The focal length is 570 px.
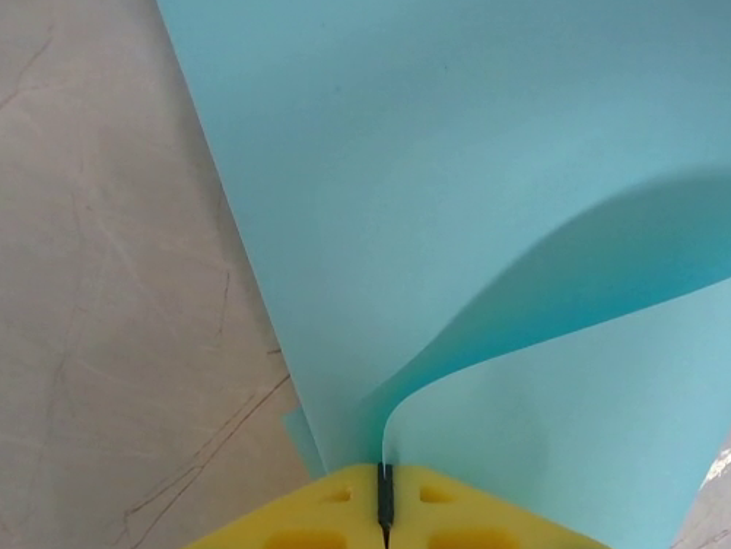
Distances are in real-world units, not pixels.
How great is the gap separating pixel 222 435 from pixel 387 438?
26mm

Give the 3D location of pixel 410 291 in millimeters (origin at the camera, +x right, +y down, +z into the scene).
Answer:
(7, 3, 91)

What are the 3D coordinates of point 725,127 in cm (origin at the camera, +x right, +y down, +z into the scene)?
(6.4, -2.6, 10.0)

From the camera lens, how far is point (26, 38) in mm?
74

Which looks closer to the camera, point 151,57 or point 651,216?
point 151,57

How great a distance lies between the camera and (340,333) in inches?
3.50

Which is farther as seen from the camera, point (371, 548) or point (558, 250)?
point (558, 250)

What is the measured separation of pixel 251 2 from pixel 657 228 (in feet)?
0.249

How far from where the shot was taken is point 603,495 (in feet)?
0.337

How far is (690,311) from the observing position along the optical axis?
4.03 inches

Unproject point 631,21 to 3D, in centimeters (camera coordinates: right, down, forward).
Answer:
(4.4, -4.2, 9.3)

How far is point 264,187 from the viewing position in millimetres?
83

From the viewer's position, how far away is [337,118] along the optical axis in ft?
0.276

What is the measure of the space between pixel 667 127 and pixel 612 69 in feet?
0.049

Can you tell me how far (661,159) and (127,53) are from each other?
86 millimetres

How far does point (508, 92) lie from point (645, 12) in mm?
28

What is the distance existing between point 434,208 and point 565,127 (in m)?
0.026

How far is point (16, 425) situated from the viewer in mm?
80

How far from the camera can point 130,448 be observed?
84mm

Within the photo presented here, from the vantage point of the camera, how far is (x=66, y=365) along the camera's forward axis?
0.265ft

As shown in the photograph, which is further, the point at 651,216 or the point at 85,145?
the point at 651,216
